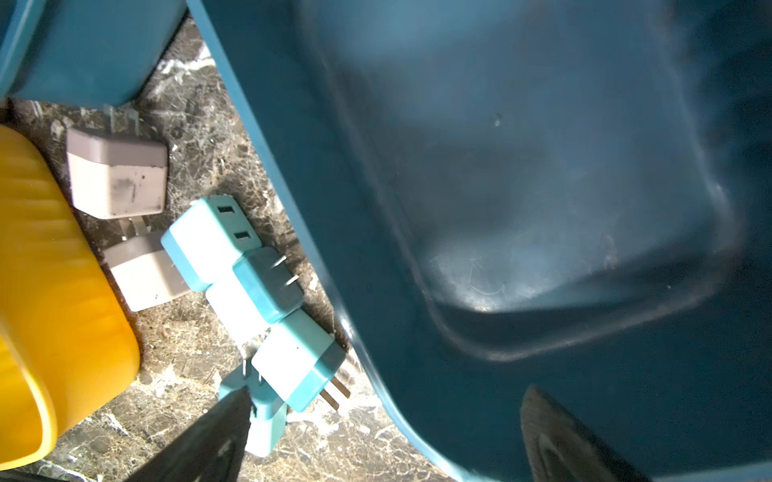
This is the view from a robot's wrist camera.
To bring the fingertips to the light blue plug located at [210, 236], the gripper must move 10.3 centimetres to the left, 2.1 centimetres up and 8.2 centimetres forward.
